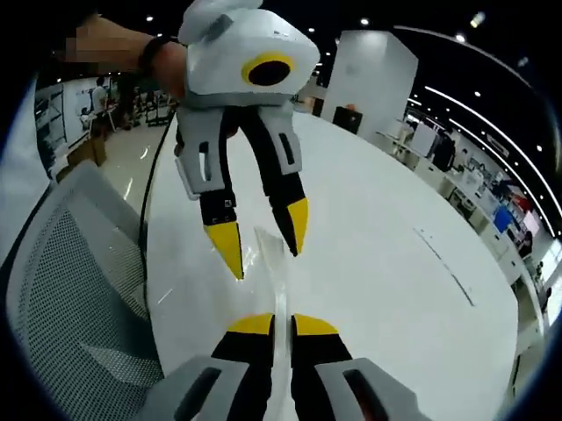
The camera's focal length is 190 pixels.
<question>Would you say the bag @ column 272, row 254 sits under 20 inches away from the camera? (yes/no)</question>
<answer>Yes</answer>
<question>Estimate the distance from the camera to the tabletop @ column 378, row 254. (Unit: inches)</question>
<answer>12.2 inches</answer>
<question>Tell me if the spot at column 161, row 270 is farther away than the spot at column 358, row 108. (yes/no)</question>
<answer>No</answer>
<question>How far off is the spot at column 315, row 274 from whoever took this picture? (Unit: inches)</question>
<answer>10.1 inches</answer>
